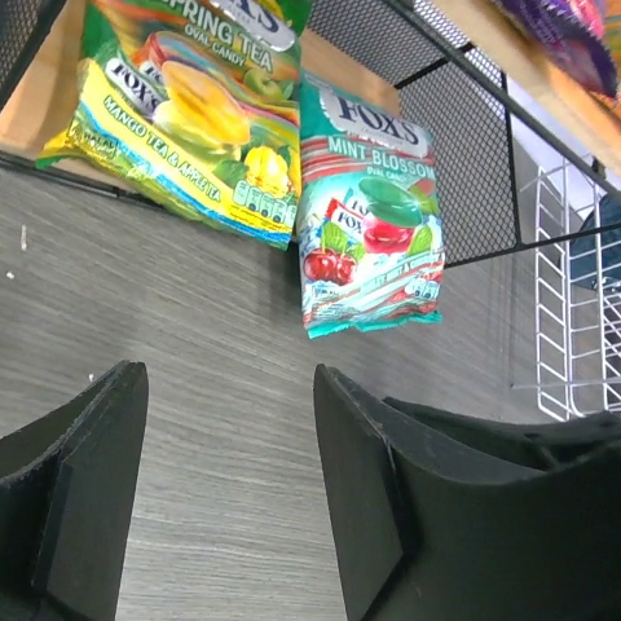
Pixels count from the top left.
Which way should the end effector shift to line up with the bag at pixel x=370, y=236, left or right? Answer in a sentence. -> The bag at pixel x=370, y=236 is positioned to the gripper's right.
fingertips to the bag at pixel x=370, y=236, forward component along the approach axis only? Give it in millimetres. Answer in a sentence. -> The gripper's remaining advance to be level with the bag at pixel x=370, y=236 is 143mm.
